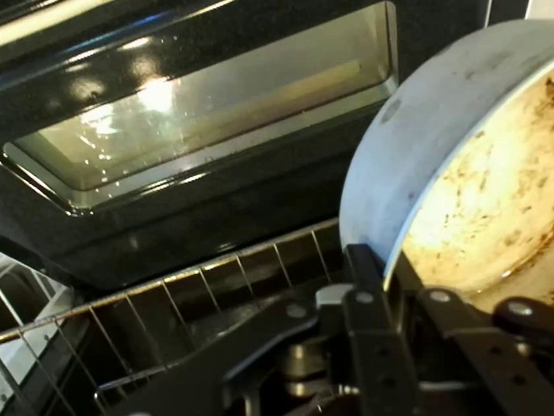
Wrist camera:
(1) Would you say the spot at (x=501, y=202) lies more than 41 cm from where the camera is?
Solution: no
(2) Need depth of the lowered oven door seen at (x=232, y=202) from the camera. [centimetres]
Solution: That's 62.6 cm.
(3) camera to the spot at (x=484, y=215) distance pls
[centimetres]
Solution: Estimated at 22.4 cm.
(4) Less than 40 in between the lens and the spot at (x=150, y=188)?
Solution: yes
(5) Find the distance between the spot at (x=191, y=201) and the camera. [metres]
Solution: Depth: 0.608 m.
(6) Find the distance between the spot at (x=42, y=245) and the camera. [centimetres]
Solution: I'd say 62.0 cm.
